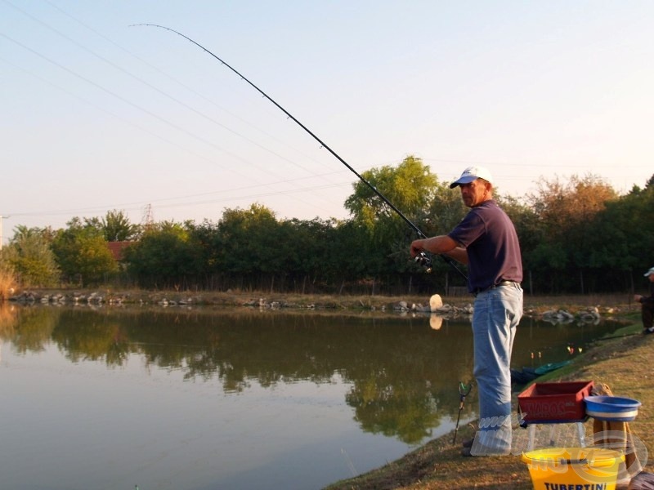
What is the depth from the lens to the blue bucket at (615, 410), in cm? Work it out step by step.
Opposite edges: (584, 402), (641, 405)
Actual size parallel to the image plane ≈ 29.7 cm
Apparent size = √((641 − 584)² + (405 − 402)²) = 57 px
Focal length ≈ 680 px
Depth = focal length × actual size / apparent size = 680 × 29.7 / 57 = 354.3 cm
